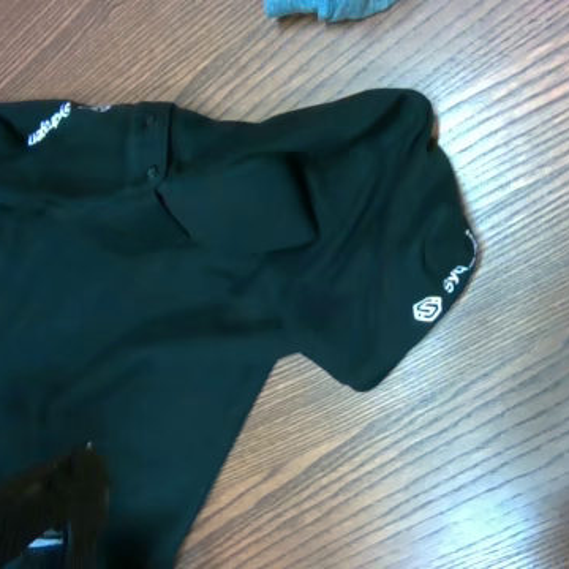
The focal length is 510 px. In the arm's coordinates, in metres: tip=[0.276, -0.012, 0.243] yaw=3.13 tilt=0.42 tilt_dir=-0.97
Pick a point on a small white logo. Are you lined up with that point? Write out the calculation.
Small white logo: pixel (429, 307)
Where the gripper would land: (439, 306)
Error right in the picture ≈ -0.006 m
Error up in the picture ≈ -0.001 m
Picture right, in the arm's axes = (cos(yaw), sin(yaw)) = (cos(3.13), sin(3.13)) = (-1.000, 0.012)
Picture up, in the arm's axes = (-sin(yaw), cos(yaw)) = (-0.012, -1.000)
Move = error right * picture right + error up * picture up = -0.006 * (-1.000, 0.012) + (-0.001) * (-0.012, -1.000) = (0.006, 0.001) m
Target = tip + move = (0.276, -0.012) + (0.006, 0.001) = (0.282, -0.011) m
Distance to move = sqrt(0.006^2 + 0.001^2) = 0.006 m
Lined up (within 0.02 m)? 0.006 < 0.02, so yes
